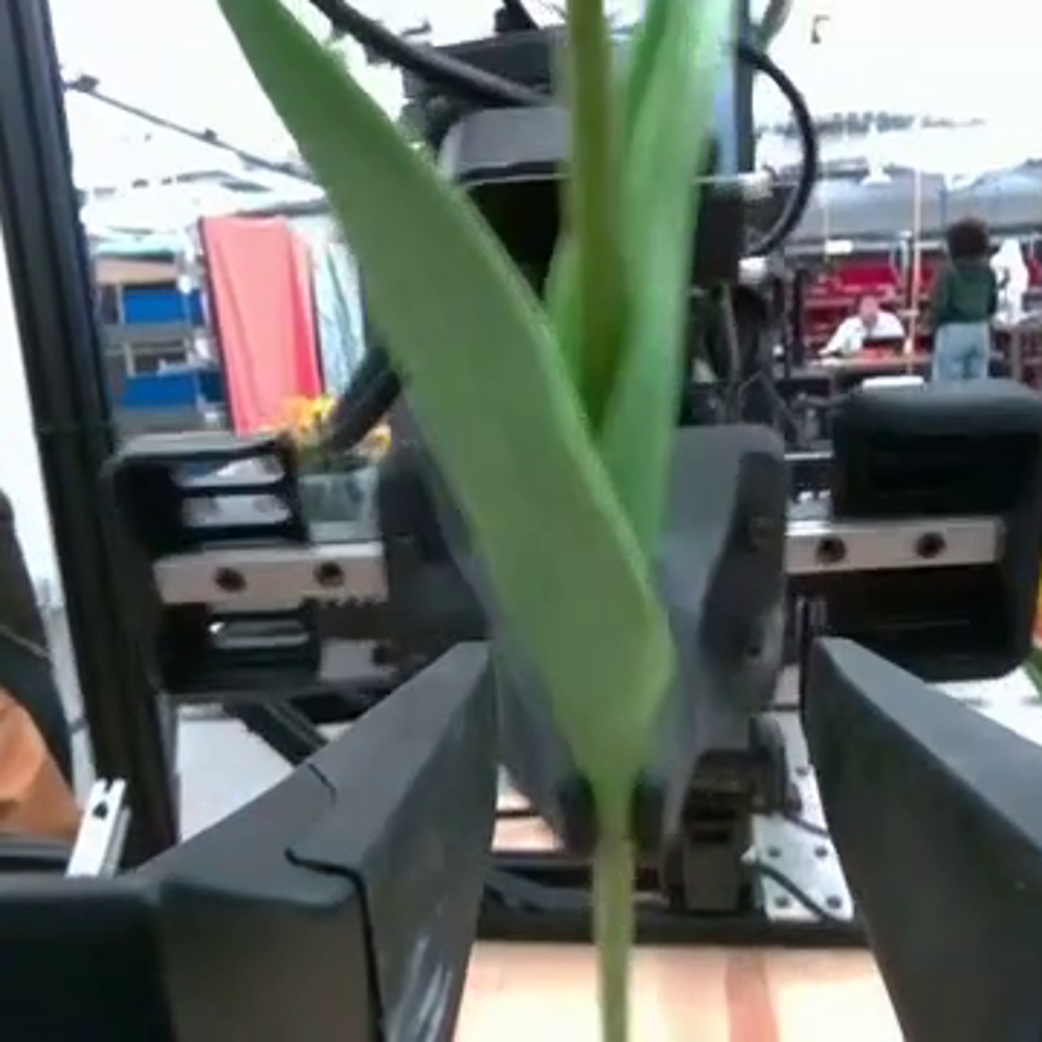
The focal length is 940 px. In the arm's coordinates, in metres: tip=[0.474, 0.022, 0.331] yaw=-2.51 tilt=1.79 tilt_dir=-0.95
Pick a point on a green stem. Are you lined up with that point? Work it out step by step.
Green stem: pixel (615, 858)
Where the gripper would land, going straight down: (658, 730)
Gap right in the image ≈ -0.005 m
Gap up in the image ≈ 0.007 m, after correcting for the viewing angle (in raw pixels, the point is below the landing spot)
Image right, in the arm's axes = (cos(yaw), sin(yaw)) = (cos(-2.51), sin(-2.51)) = (-0.807, -0.590)
Image up, in the arm's axes = (-sin(yaw), cos(yaw)) = (0.590, -0.807)
Move = gap right × image right + gap up × image up = -0.005 × (-0.807, -0.590) + 0.007 × (0.590, -0.807) = (0.008, -0.003) m
Target = tip + move = (0.474, 0.022) + (0.008, -0.003) = (0.482, 0.019) m
Length of the move = √(0.008² + (-0.003)²) = 0.009 m
Lined up (within 0.02 m)? 0.009 < 0.02, so yes
